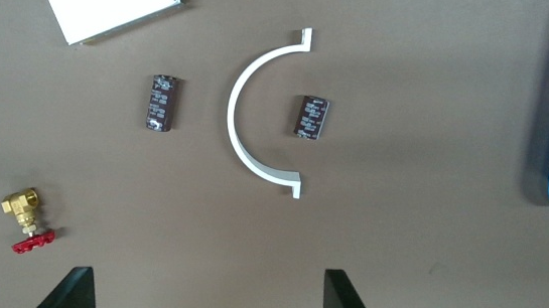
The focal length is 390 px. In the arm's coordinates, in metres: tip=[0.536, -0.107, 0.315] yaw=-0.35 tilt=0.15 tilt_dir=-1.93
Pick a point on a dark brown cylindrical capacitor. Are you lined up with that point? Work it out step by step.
Dark brown cylindrical capacitor: at (162, 104)
Spot straight below the gripper: (225, 132)
Offset right in the picture: about -0.070 m
Offset up in the picture: about 0.040 m
Picture right, in the arm's axes = (cos(yaw), sin(yaw)) = (cos(-0.35), sin(-0.35)) = (0.939, -0.343)
Picture up, in the arm's axes = (-sin(yaw), cos(yaw)) = (0.343, 0.939)
Move = offset right * picture right + offset up * picture up = -0.070 * (0.939, -0.343) + 0.040 * (0.343, 0.939) = (-0.052, 0.062) m
Target = tip + move = (0.536, -0.107) + (-0.052, 0.062) = (0.484, -0.045) m
Length of the move = sqrt((-0.052)^2 + 0.062^2) = 0.081 m
Lined up (within 0.02 m)? 0.081 >= 0.02, so no
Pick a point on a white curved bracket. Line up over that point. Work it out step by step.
White curved bracket: at (287, 178)
Spot straight below the gripper: (225, 132)
Offset right in the picture: about 0.074 m
Offset up in the picture: about -0.054 m
Picture right, in the arm's axes = (cos(yaw), sin(yaw)) = (cos(-0.35), sin(-0.35)) = (0.939, -0.343)
Picture up, in the arm's axes = (-sin(yaw), cos(yaw)) = (0.343, 0.939)
Move = offset right * picture right + offset up * picture up = 0.074 * (0.939, -0.343) + (-0.054) * (0.343, 0.939) = (0.051, -0.076) m
Target = tip + move = (0.536, -0.107) + (0.051, -0.076) = (0.587, -0.183) m
Length of the move = sqrt(0.051^2 + (-0.076)^2) = 0.092 m
Already lined up (within 0.02 m)? 0.092 >= 0.02, so no
